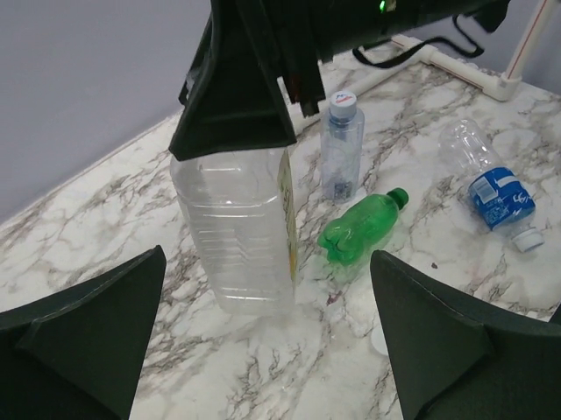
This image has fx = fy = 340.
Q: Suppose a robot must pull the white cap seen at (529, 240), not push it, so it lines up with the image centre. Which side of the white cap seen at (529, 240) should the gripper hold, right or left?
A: left
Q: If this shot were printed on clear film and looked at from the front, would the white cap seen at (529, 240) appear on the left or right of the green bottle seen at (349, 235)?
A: right
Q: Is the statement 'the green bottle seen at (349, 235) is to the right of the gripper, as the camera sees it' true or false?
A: true
